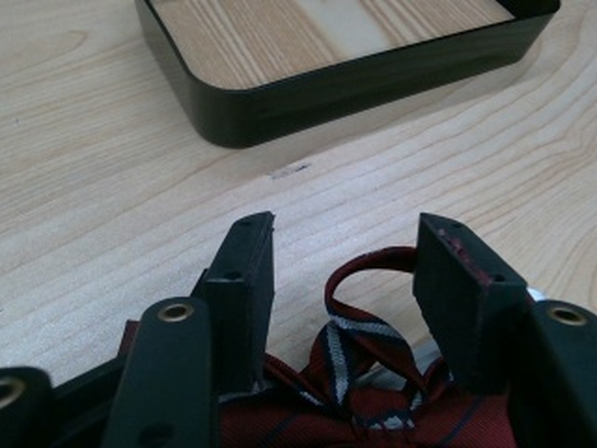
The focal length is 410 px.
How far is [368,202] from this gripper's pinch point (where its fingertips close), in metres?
0.053

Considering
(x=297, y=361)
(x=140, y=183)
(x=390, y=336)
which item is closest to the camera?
(x=390, y=336)

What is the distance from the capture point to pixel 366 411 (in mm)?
95

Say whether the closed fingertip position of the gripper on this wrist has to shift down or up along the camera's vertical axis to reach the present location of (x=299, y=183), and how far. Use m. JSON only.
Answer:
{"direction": "up", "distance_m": 0.024}

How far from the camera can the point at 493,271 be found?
73 millimetres

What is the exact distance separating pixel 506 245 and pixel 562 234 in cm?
2.8

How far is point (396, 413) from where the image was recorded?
0.096m

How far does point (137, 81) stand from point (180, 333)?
149mm

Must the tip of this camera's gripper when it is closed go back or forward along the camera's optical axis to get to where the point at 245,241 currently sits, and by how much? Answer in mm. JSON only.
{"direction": "back", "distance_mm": 26}

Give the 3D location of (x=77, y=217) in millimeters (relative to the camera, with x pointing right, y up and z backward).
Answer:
(-77, 2, -142)

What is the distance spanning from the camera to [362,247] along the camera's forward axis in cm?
15.0

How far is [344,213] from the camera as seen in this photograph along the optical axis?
0.157 metres

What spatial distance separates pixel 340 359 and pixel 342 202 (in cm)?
7.3

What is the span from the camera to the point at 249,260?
0.262 feet

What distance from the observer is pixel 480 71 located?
0.211 m

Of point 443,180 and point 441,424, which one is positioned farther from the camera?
point 443,180

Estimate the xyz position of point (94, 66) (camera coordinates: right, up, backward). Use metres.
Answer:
(-0.090, 0.070, -0.180)

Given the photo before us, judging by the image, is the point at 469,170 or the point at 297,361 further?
the point at 469,170

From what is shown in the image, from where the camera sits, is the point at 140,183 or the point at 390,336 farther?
the point at 140,183

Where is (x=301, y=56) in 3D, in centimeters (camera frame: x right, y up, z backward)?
(0.1, 7.7, -18.7)

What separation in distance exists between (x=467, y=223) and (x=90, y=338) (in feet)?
0.464

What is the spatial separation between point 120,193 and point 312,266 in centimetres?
7.5

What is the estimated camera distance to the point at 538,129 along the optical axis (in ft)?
0.648

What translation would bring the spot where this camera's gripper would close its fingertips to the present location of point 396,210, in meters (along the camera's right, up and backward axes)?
(0.027, 0.013, -0.048)

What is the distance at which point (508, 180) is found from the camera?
17.8 centimetres

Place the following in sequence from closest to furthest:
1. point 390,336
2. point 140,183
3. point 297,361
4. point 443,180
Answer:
1. point 390,336
2. point 297,361
3. point 140,183
4. point 443,180

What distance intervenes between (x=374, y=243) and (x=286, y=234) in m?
0.033
